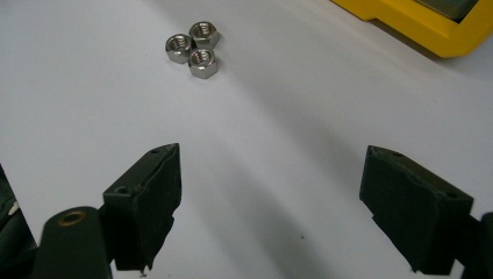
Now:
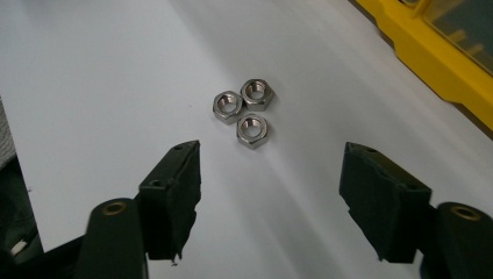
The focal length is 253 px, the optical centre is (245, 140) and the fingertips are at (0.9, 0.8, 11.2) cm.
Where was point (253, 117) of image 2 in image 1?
[202, 50]
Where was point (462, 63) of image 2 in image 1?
out of view
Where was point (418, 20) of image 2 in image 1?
out of view
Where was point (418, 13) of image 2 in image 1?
out of view
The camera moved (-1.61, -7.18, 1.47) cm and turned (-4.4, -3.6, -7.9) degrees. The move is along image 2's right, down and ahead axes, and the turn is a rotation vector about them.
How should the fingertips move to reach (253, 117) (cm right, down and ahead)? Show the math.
Same point in image 1: (202, 50)
Lens distortion: small
Corrected for the turn = (202, 50) rotated by (4.4, 3.6, 7.9) degrees = (231, 24)
Shift in y = 24 - 117 = -93 px
Pixels from centre = 24 - 140 = -116 px
Depth = (focal length * move down - pixels from centre * move ahead) / shift = (253 * (-7.18) - (-116) * 1.47) / (-93) = (-1816.54 - (-170.52)) / (-93) = -1646.02 / (-93) = 17.7 cm
Right of the camera = (x - centre x) * depth / focal length = (253 - 245) * 17.7 / 253 = 0.6 cm
Down from the camera = (y - centre y) * depth / focal length = (117 - 140) * 17.7 / 253 = -1.6 cm
Offset = (right, down, depth) - fingertips = (0.6, -1.6, 17.7) - (0.9, 0.8, 11.2) = (-0.3, -2.4, 6.5) cm
Between the fingers? no
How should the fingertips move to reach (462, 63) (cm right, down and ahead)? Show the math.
Same point in image 1: out of view, so can't triangulate
Depth by eye ≈ 16.8 cm
Right of the camera = (x - centre x) * depth / focal length = (462 - 245) * 16.8 / 253 = 14.4 cm
Down from the camera = (y - centre y) * depth / focal length = (63 - 140) * 16.8 / 253 = -5.1 cm
Offset = (right, down, depth) - fingertips = (14.4, -5.1, 16.8) - (0.9, 0.8, 11.2) = (13.5, -5.9, 5.6) cm
Between the fingers? no
